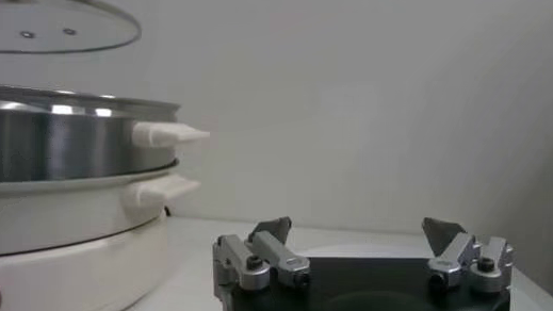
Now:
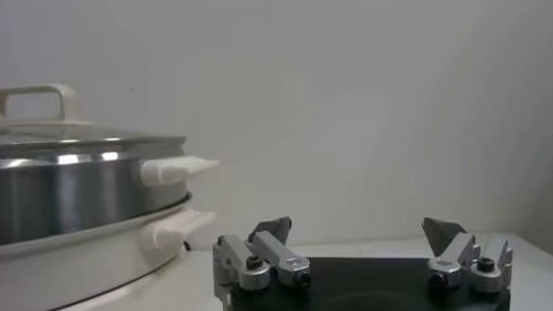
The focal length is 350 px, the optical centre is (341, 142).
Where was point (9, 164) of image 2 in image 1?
[4, 106]
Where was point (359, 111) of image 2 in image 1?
[353, 103]
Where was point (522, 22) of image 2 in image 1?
[523, 41]
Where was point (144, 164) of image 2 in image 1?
[136, 125]
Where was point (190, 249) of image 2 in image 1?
[170, 215]
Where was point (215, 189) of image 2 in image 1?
[201, 159]
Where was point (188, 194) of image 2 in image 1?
[175, 160]
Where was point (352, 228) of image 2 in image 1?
[329, 216]
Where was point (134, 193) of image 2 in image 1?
[124, 151]
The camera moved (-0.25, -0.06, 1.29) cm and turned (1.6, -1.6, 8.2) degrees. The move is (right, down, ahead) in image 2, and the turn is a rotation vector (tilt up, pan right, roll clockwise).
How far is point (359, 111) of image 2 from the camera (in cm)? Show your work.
In image 1: (353, 103)
Lens distortion: small
Corrected for the turn = (353, 103) rotated by (-1.6, 1.6, -8.2) degrees = (358, 111)
Disparity in x = 358 - 359 = -1 px, too small to triangulate
Estimated depth ≈ 69.7 cm
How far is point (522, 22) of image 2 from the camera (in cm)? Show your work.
In image 1: (523, 41)
Lens distortion: small
Corrected for the turn = (523, 41) rotated by (-1.6, 1.6, -8.2) degrees = (518, 24)
Disparity in x = 518 - 522 = -4 px, too small to triangulate
Estimated depth ≈ 69.9 cm
